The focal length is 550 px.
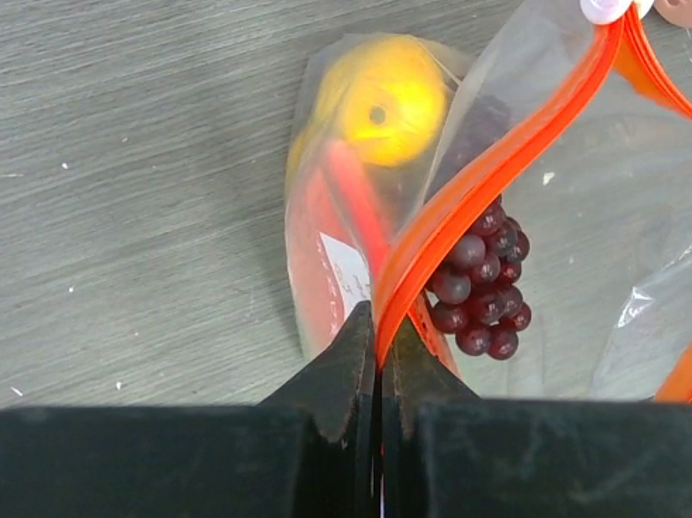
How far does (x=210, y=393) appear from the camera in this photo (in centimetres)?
36.2

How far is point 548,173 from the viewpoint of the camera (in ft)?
1.24

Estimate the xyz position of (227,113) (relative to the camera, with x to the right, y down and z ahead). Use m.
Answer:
(-0.071, -0.089, 0.340)

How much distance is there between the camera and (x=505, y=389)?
39.6 centimetres

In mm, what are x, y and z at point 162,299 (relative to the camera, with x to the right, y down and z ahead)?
(-113, 25, 350)

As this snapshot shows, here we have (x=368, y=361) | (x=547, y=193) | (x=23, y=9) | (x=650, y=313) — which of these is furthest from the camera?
(x=650, y=313)

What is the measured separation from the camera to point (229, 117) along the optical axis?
340mm

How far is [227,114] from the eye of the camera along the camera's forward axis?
340 mm

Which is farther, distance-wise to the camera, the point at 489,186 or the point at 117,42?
the point at 117,42

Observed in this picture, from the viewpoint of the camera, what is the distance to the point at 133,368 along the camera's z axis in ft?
1.16

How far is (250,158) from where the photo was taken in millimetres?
346

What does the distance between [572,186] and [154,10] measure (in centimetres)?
29.4

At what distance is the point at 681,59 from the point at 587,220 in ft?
0.45

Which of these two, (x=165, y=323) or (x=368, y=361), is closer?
(x=368, y=361)

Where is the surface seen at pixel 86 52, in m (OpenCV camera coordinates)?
(-0.148, -0.118, 0.324)

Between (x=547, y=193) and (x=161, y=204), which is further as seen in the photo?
(x=547, y=193)

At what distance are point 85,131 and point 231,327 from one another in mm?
145

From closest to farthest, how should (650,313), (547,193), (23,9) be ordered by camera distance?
1. (23,9)
2. (547,193)
3. (650,313)

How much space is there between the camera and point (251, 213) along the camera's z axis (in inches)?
13.80

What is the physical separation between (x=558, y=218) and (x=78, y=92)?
1.044ft

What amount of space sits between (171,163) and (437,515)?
334mm

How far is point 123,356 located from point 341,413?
12.10 inches

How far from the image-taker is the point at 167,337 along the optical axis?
35.3 cm
